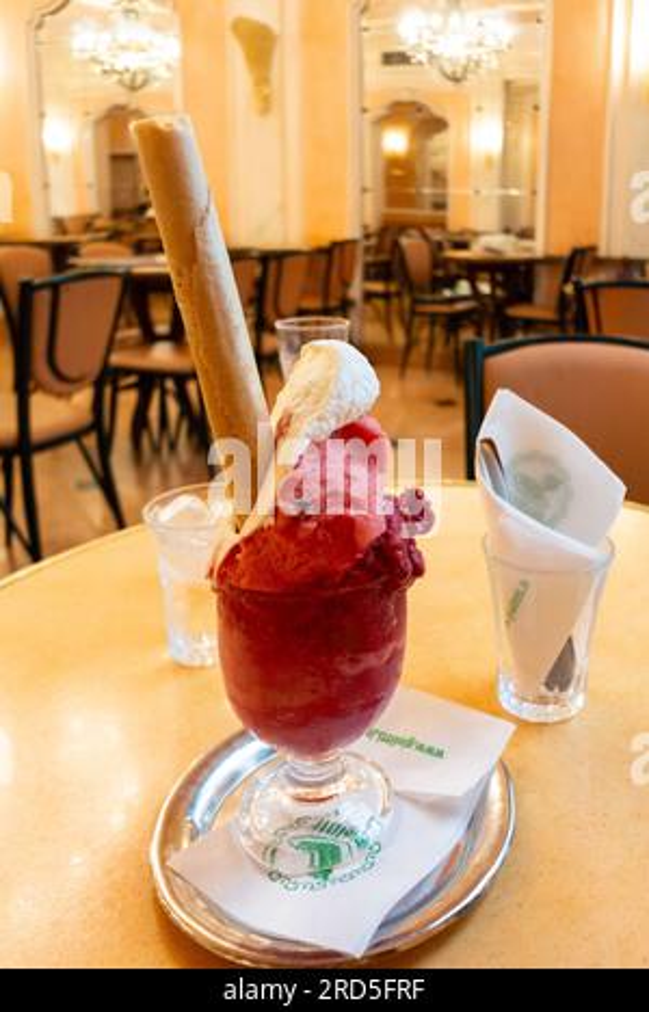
Between the tall glass with napkin at (546, 554) and the rolled wafer biscuit, the greater distance from the camera belongs to the tall glass with napkin.
The camera's distance to the glass foot base at (316, 816) comes out to 25.8in.
The straight-line distance between the paper napkin at (390, 863) and point (572, 584) is 6.9in.
The picture puts the silver serving tray at a depth of 23.0in.
